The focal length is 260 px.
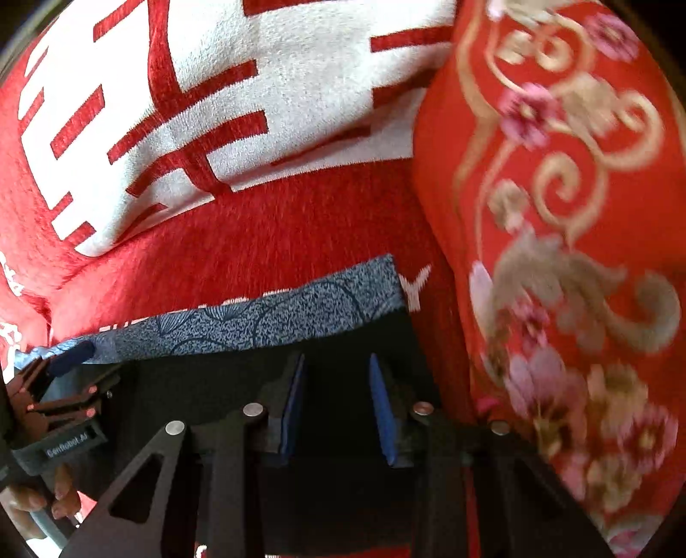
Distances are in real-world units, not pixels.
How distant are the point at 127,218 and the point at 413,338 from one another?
23.2 centimetres

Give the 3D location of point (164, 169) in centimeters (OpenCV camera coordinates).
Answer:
(-11.7, -8.2, 13.6)

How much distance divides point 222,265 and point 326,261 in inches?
2.87

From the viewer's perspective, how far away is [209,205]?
0.191 meters

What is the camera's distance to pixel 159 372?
14.4cm

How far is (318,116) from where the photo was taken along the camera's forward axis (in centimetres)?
12.6

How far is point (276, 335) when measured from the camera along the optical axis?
0.448 ft

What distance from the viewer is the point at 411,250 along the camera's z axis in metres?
0.143

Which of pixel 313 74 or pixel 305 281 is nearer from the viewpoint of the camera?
pixel 313 74

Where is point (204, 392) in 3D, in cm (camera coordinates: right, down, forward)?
(-7.6, 5.9, 13.1)

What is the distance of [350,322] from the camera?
13.2 centimetres

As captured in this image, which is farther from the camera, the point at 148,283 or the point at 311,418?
the point at 148,283

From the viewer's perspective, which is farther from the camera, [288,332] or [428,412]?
[288,332]

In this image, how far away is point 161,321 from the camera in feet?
0.515

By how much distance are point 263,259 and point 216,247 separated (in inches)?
1.69

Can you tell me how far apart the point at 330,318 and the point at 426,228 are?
0.076 meters

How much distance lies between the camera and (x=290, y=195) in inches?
6.87
